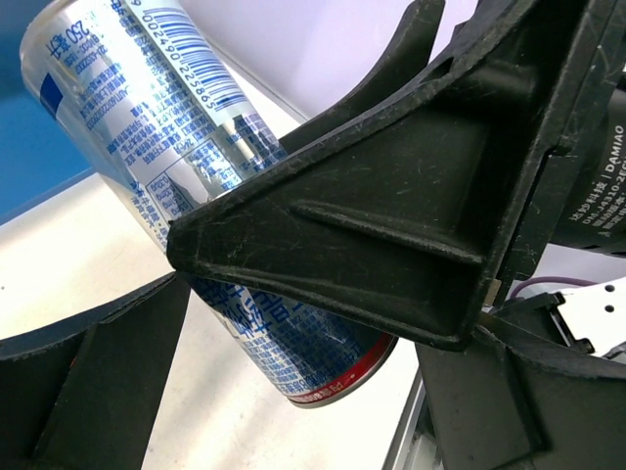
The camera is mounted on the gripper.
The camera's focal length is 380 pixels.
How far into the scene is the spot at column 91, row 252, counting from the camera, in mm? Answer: about 349 millimeters
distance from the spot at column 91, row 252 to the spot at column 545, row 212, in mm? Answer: about 364 millimeters
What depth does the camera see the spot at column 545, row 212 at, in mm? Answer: about 96 millimeters
